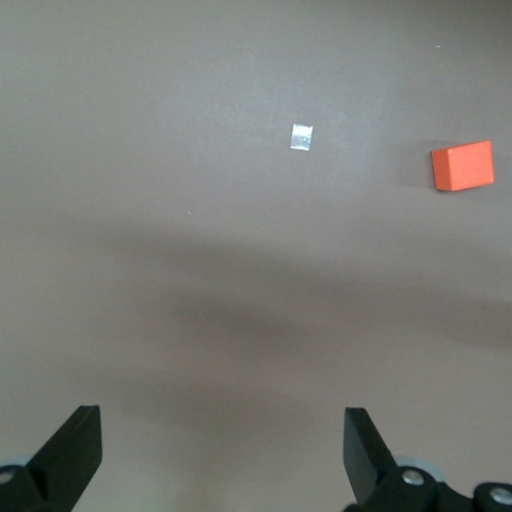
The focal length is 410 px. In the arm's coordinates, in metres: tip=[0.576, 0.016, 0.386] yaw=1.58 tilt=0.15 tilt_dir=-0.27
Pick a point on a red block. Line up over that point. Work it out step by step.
Red block: at (463, 165)
Spot straight below the gripper: (254, 239)
Offset right in the image ≈ 0.246 m
Offset up in the image ≈ 0.092 m
Image right, in the arm's axes = (cos(yaw), sin(yaw)) = (cos(1.58), sin(1.58)) = (-0.009, 1.000)
Image up, in the arm's axes = (-sin(yaw), cos(yaw)) = (-1.000, -0.009)
Move = offset right · image right + offset up · image up = 0.246 · (-0.009, 1.000) + 0.092 · (-1.000, -0.009) = (-0.094, 0.245) m
New position = tip + move = (0.576, 0.016) + (-0.094, 0.245) = (0.482, 0.261) m
Distance to move = √((-0.094)² + 0.245²) = 0.262 m
Lined up before the move (within 0.02 m)? 0.262 ≥ 0.02, so no
